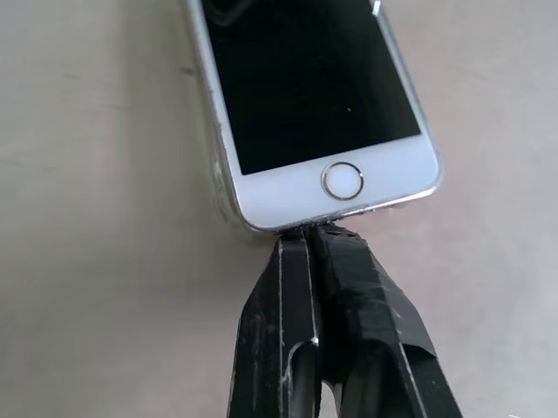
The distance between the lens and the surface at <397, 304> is 6 cm.
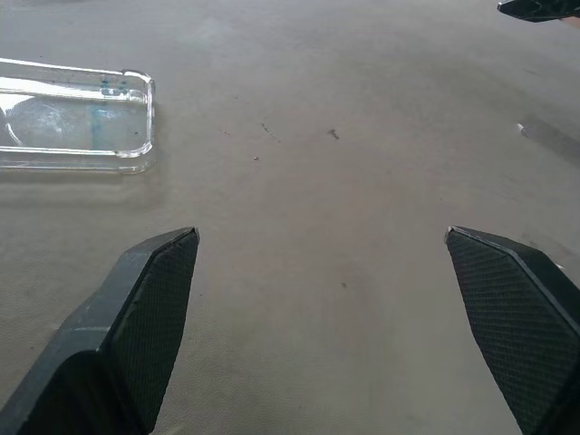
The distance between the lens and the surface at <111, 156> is 16 cm.
